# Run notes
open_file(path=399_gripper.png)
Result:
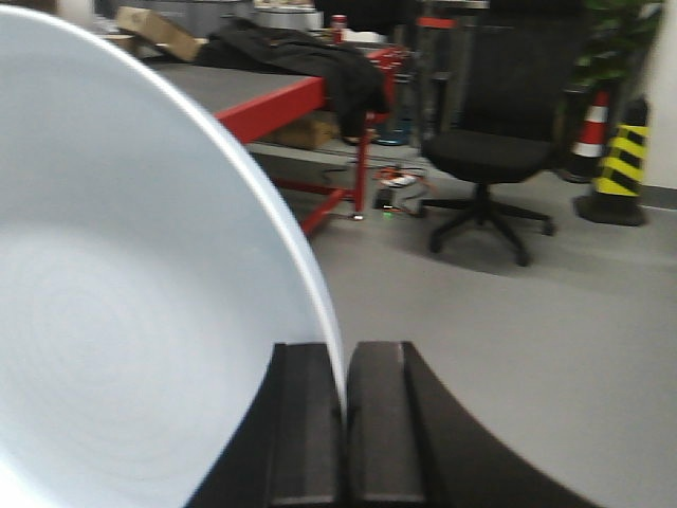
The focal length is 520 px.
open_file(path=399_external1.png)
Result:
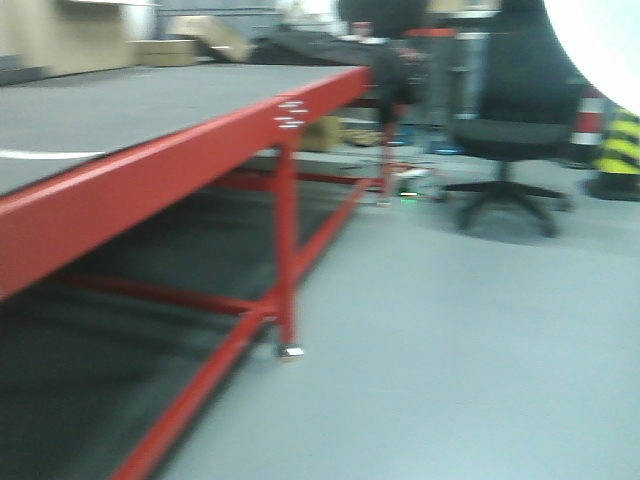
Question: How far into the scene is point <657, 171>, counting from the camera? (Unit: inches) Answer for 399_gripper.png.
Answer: 107.6

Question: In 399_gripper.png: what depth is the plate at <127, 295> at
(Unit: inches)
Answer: 6.0

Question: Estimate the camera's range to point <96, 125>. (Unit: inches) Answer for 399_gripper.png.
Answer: 5.4

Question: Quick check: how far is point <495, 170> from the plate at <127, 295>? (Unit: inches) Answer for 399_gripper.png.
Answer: 80.3

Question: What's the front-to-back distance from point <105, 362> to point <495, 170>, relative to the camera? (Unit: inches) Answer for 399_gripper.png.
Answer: 74.8

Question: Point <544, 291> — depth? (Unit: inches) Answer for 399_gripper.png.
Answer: 81.4

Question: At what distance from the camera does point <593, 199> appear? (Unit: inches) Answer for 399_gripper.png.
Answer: 106.0

